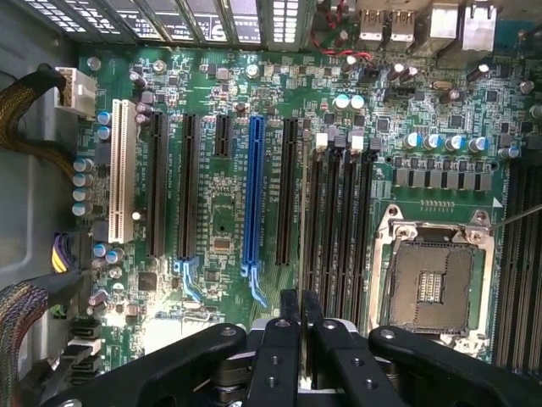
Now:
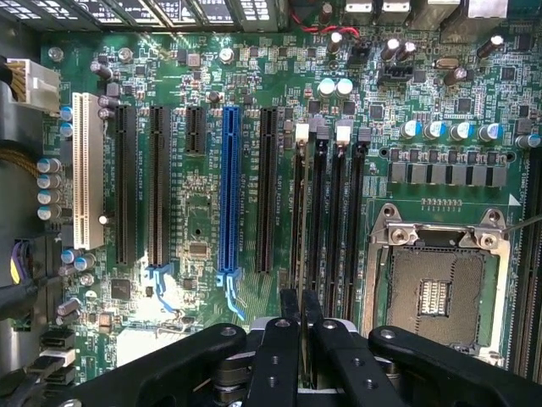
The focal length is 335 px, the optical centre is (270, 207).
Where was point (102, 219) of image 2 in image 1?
[135, 215]
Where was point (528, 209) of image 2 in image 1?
[508, 210]
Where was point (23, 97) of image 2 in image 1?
[69, 102]
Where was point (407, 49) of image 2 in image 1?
[411, 72]
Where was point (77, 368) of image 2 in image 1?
[102, 357]
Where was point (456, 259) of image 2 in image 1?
[450, 252]
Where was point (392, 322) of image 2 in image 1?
[395, 309]
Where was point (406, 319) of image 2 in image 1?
[408, 305]
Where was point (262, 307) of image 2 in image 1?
[279, 297]
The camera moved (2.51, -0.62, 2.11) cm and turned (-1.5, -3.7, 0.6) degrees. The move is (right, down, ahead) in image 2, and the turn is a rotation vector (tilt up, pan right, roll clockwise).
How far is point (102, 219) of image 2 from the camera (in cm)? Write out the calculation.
In image 1: (135, 215)
Lens distortion: small
With the camera's turn undone = (135, 215) rotated by (1.5, 3.7, -0.6) degrees = (160, 207)
Shift in x = 160 - 102 = 58 px
Pixels from centre = 160 - 270 = -110 px
Depth = (focal length * move right - pixels from centre * move ahead) / shift = (335 * 2.51 - (-110) * 2.11) / 58 = (840.85 - (-232.1)) / 58 = 1072.95 / 58 = 18.5 cm
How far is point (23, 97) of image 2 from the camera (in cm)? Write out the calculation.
In image 1: (69, 102)
Lens distortion: small
With the camera's turn undone = (69, 102) rotated by (1.5, 3.7, -0.6) degrees = (95, 98)
Shift in x = 95 - 23 = 72 px
Pixels from centre = 95 - 270 = -175 px
Depth = (focal length * move right - pixels from centre * move ahead) / shift = (335 * 2.51 - (-175) * 2.11) / 72 = (840.85 - (-369.25)) / 72 = 1210.1 / 72 = 16.8 cm
